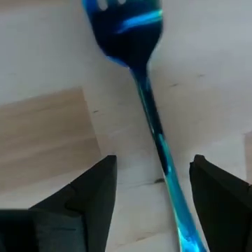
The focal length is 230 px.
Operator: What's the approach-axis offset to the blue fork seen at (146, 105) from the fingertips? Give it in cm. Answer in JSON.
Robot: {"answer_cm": 0.5}
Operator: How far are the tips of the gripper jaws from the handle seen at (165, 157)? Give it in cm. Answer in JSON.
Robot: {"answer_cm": 0.8}
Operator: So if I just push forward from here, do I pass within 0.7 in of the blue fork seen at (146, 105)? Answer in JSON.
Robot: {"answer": false}
